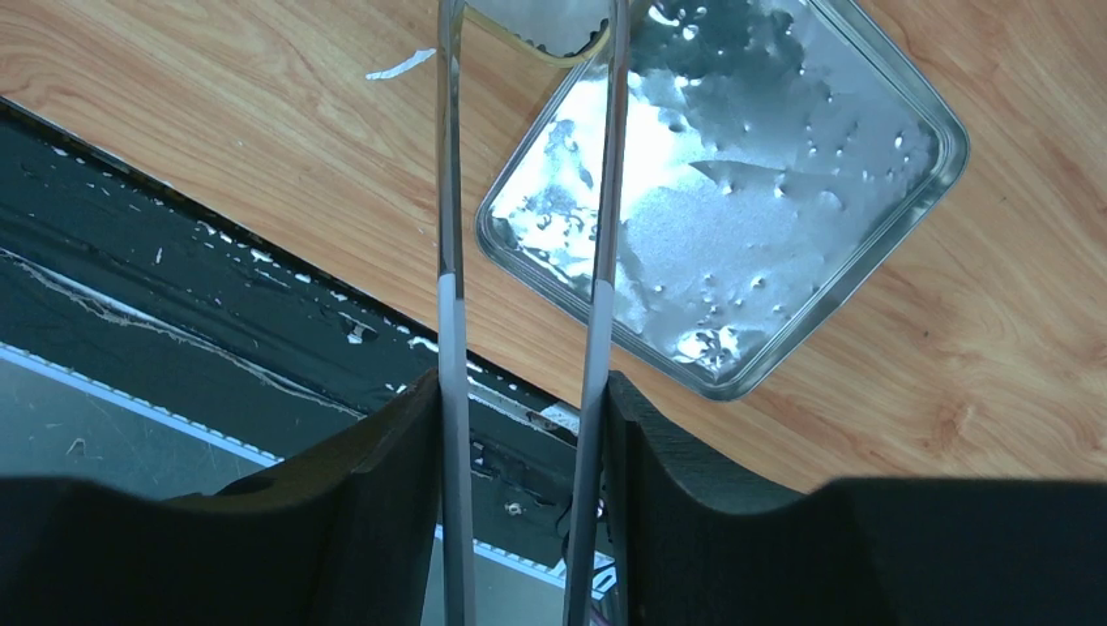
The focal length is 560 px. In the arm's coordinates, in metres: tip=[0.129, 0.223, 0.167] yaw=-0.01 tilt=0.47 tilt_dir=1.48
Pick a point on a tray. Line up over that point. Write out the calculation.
Tray: at (796, 140)
Going straight down, the gripper lands at: (525, 234)
Offset right in the picture ≈ 0.133 m
Offset up in the picture ≈ 0.047 m
Picture right, in the arm's axes = (cos(yaw), sin(yaw)) = (cos(-0.01), sin(-0.01)) = (1.000, -0.010)
Picture up, in the arm's axes = (-sin(yaw), cos(yaw)) = (0.010, 1.000)
Move = offset right × picture right + offset up × picture up = 0.133 × (1.000, -0.010) + 0.047 × (0.010, 1.000) = (0.133, 0.046) m
Goal = tip + move = (0.129, 0.223) + (0.133, 0.046) = (0.262, 0.269) m
Length of the move = √(0.133² + 0.046²) = 0.141 m
Lined up before moving (within 0.02 m)? 0.141 ≥ 0.02, so no
